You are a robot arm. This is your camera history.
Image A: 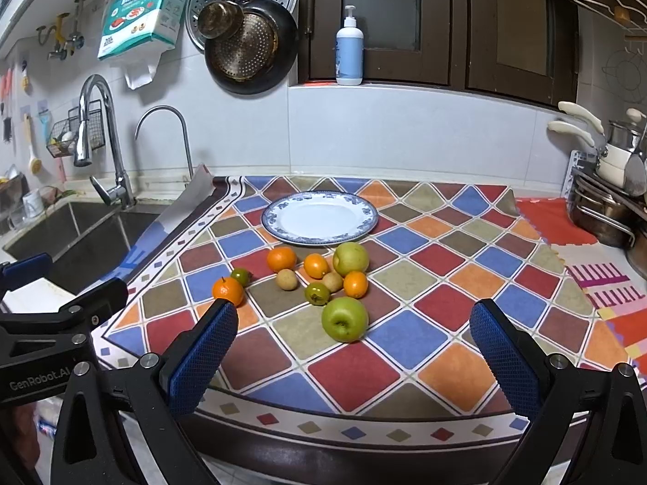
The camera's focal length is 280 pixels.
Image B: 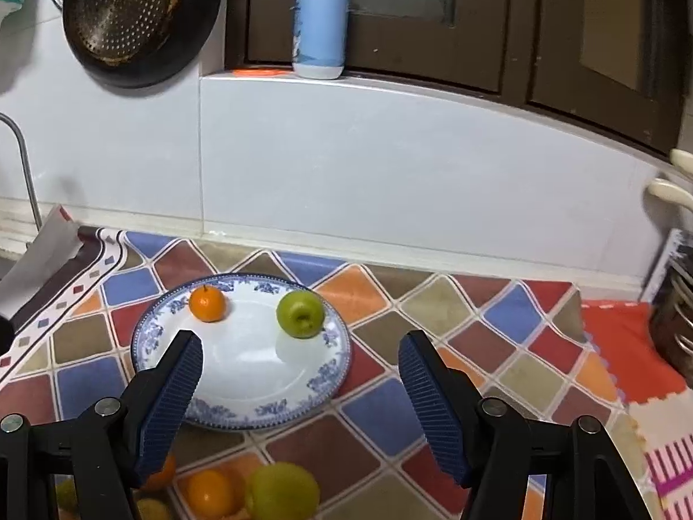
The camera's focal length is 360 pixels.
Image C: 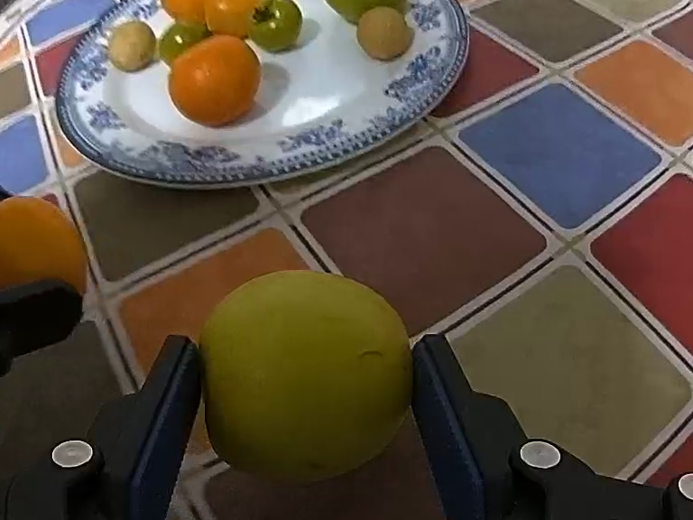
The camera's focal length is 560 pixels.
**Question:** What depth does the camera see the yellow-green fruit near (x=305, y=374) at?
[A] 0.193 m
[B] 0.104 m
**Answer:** B

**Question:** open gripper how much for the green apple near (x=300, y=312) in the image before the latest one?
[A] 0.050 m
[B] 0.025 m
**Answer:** A

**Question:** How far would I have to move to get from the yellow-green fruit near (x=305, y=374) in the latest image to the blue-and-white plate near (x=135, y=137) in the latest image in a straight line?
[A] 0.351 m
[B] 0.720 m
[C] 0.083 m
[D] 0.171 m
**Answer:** D

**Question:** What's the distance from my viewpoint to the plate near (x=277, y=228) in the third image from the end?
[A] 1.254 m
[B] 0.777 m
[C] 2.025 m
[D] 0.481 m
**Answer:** D

